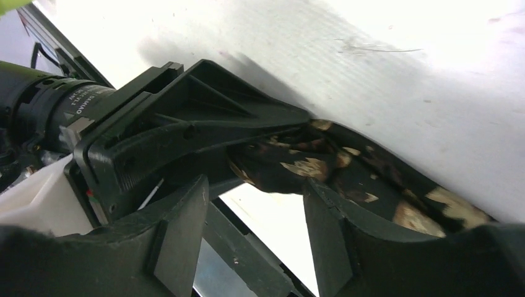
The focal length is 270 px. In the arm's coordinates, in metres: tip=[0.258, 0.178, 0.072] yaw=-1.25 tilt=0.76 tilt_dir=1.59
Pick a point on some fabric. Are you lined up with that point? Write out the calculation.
Fabric: pixel (325, 153)
Going straight down, the gripper lands at: (315, 133)
Gap right in the picture ≈ 0.015 m
Gap up in the picture ≈ -0.003 m
Picture right, in the arm's axes = (cos(yaw), sin(yaw)) = (cos(-1.25), sin(-1.25)) = (0.315, -0.949)
Picture up, in the arm's axes = (-sin(yaw), cos(yaw)) = (0.949, 0.315)
Move = gap right × picture right + gap up × picture up = 0.015 × (0.315, -0.949) + (-0.003) × (0.949, 0.315) = (0.002, -0.015) m
Target = tip + move = (0.258, 0.178) + (0.002, -0.015) = (0.260, 0.163) m
Length of the move = √(0.002² + (-0.015)²) = 0.015 m
Lined up (within 0.02 m)? 0.015 < 0.02, so yes
